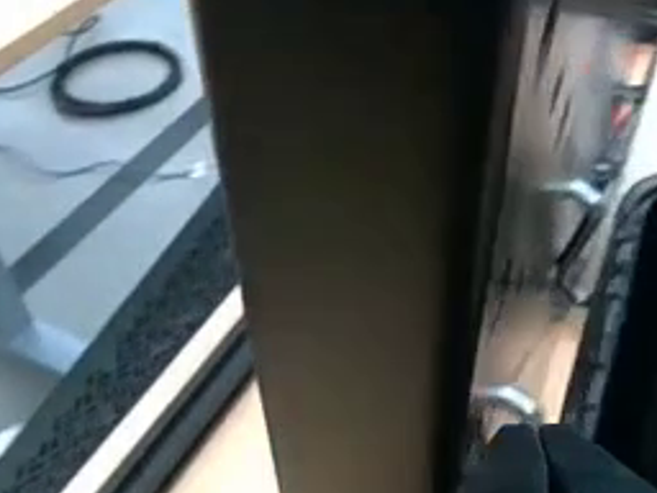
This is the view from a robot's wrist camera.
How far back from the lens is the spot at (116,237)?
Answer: 1.738 metres.
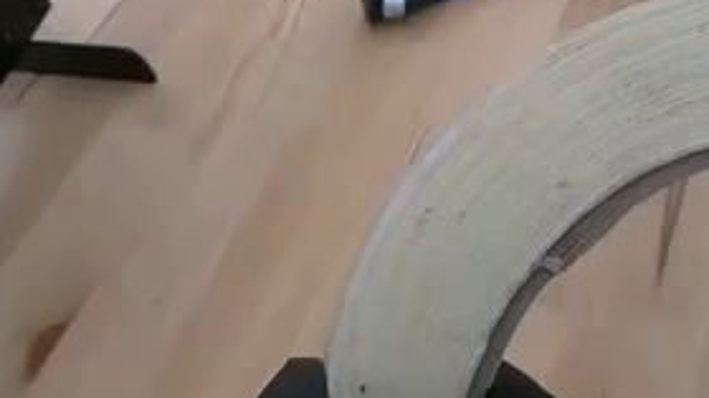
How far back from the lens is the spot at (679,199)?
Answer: 0.316 metres.
